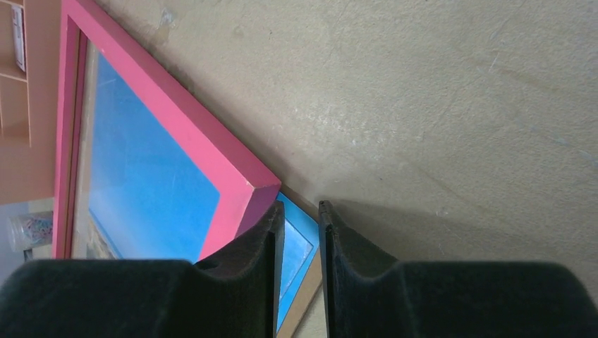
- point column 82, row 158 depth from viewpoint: 38.3 cm
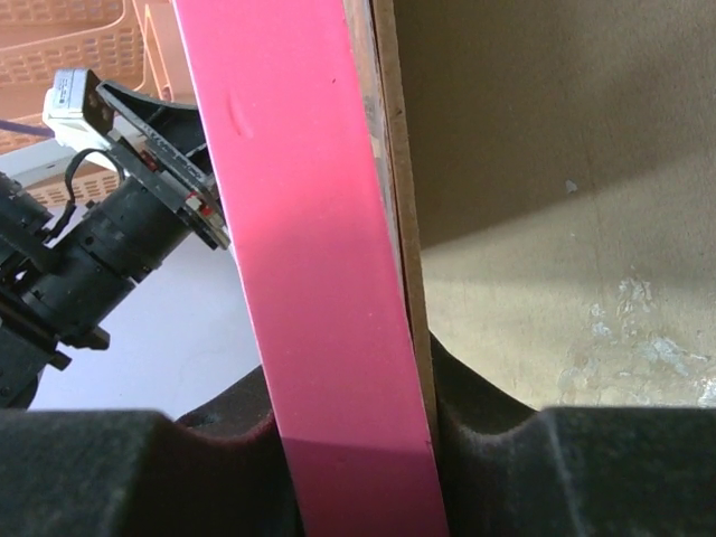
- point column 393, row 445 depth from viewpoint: 6.7 cm
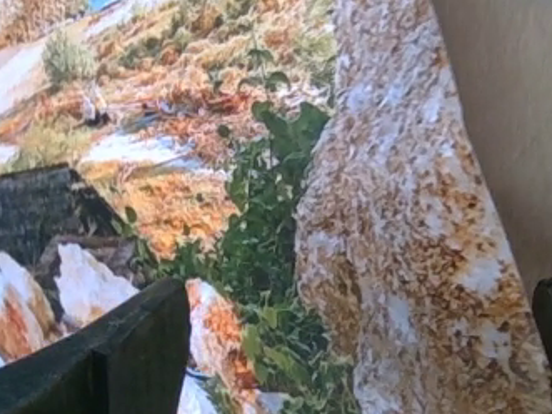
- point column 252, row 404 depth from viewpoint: 19.1 cm
